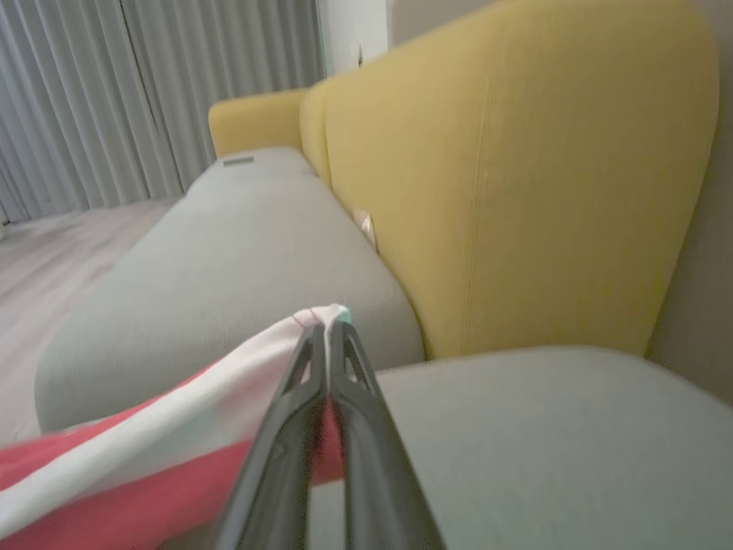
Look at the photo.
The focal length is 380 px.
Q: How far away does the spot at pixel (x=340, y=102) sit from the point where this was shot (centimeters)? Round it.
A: 110 centimeters.
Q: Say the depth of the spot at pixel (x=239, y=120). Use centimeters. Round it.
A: 252 centimeters.
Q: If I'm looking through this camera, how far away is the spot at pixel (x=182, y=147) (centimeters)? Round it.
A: 325 centimeters.
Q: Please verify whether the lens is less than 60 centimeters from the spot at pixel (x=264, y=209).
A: Nope.
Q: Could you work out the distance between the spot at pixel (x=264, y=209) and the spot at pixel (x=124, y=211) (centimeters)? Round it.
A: 266 centimeters.
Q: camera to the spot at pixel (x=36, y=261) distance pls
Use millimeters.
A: 1985 millimeters.
